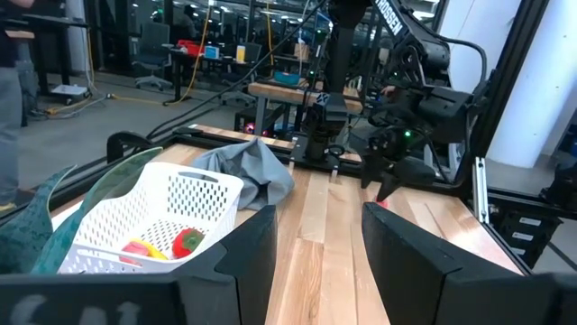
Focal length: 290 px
Operator: Looking at the image, is the tupperware seen at column 154, row 212 situated on the gripper's left or right?
Robot: Left.
Operator: Guess how far the tupperware seen at column 154, row 212 is from the lens. In millimetres, please.
Robot: 445mm.
